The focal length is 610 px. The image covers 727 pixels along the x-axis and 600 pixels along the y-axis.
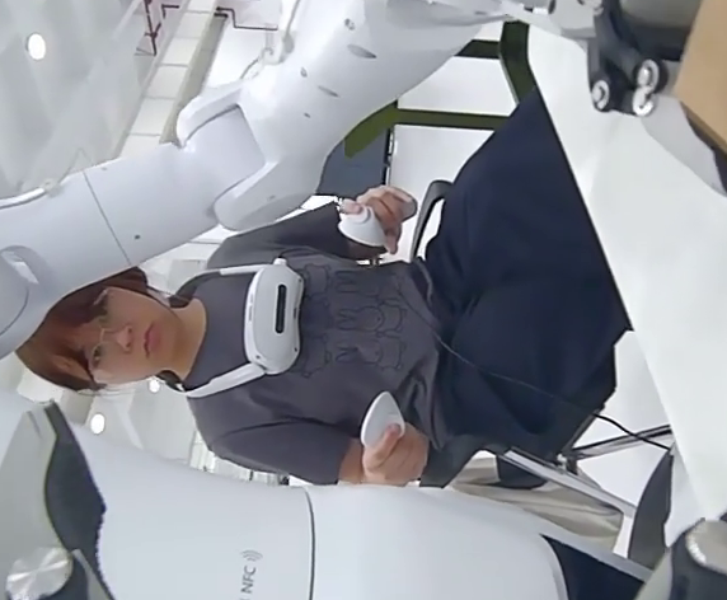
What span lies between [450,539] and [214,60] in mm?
7464

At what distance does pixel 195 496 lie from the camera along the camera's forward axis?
0.411 metres

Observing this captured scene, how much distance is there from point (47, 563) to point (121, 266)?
52.0 cm

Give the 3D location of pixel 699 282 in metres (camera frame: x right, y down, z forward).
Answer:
(0.171, -0.011, 0.299)

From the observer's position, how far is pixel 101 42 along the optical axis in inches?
267.81

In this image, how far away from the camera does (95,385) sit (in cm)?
89.6

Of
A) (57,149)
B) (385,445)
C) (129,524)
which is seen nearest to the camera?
(129,524)

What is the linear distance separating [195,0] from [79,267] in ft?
25.689

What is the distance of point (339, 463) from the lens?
2.989 feet

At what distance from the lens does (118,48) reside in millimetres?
6914

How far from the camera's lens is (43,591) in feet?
0.238

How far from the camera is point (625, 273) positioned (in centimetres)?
38.6

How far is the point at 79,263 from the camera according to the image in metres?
0.540

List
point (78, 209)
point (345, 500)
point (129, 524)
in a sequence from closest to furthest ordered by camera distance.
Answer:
point (129, 524), point (345, 500), point (78, 209)

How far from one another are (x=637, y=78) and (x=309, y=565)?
0.331m

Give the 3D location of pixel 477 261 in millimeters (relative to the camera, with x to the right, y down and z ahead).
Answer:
(137, -50, 752)

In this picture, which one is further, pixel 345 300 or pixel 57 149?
pixel 57 149

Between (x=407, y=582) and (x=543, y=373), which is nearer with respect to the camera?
(x=407, y=582)

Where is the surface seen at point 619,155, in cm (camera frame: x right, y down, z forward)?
(16.9, -9.8, 39.9)

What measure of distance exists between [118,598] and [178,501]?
72 millimetres

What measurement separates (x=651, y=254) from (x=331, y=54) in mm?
229

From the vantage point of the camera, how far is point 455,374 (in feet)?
2.772
